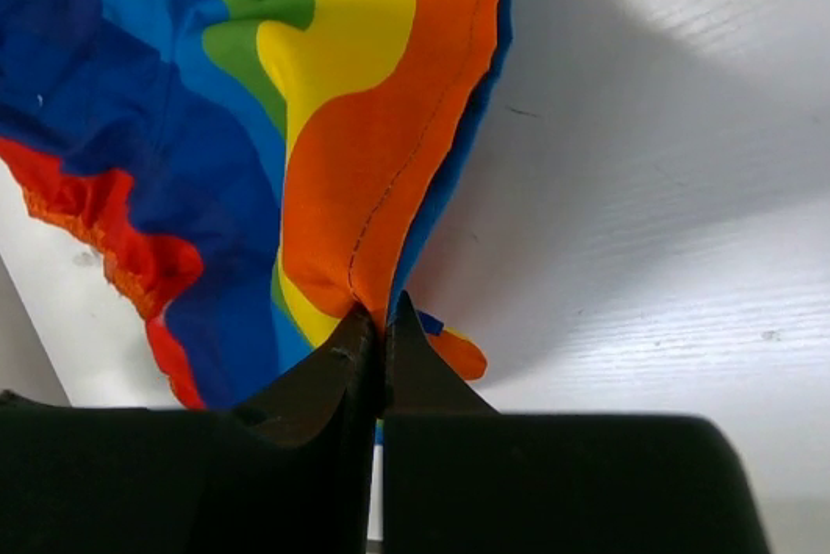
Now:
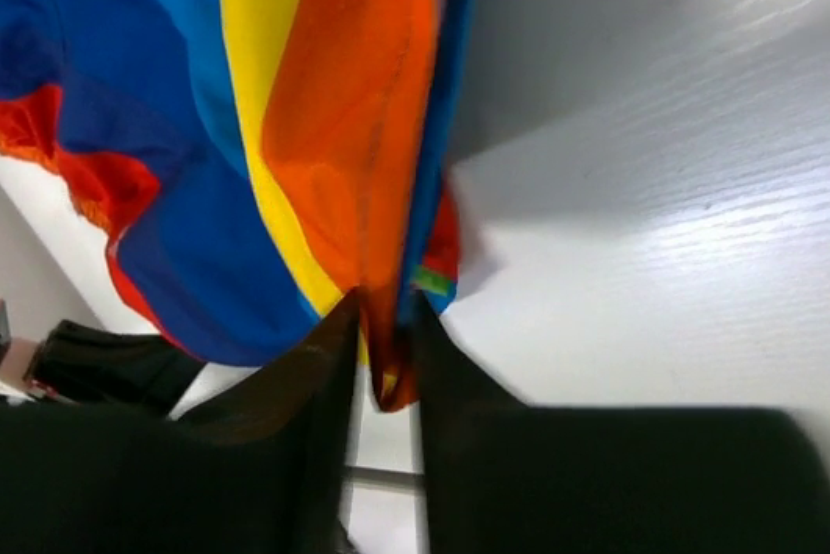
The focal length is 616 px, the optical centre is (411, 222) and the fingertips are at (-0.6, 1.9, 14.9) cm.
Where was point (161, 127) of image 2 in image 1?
[222, 223]
